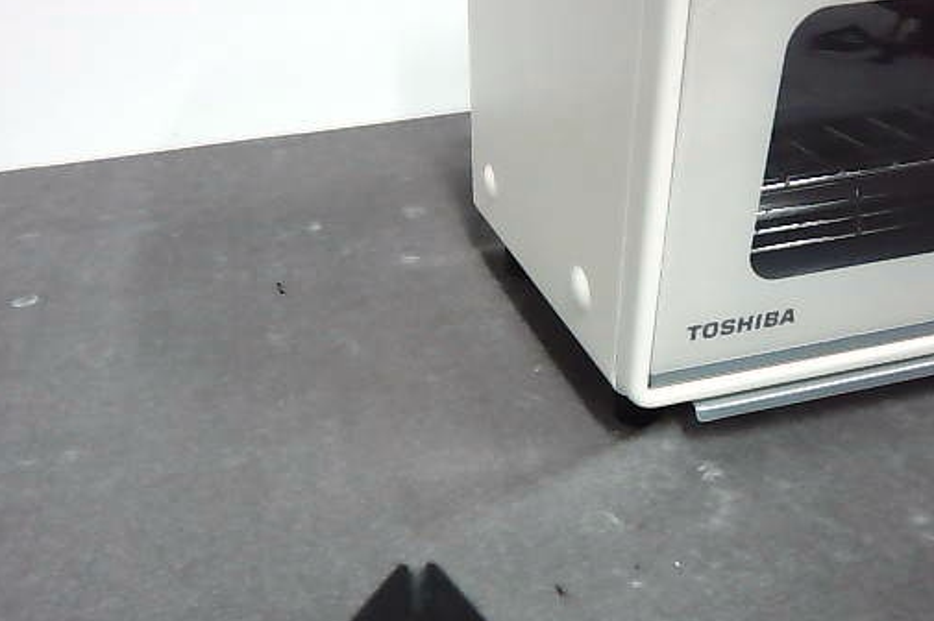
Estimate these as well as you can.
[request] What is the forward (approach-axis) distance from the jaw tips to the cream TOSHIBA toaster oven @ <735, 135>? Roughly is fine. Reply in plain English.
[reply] Along where the gripper points, the separation between its tips and the cream TOSHIBA toaster oven @ <735, 135> is 0.16 m.
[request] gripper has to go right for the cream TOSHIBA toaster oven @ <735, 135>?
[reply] yep
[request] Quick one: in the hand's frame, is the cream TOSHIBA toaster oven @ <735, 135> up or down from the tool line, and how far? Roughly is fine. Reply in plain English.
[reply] The up/down offset of the cream TOSHIBA toaster oven @ <735, 135> from the tool axis, in gripper coordinates, is 0.05 m up.
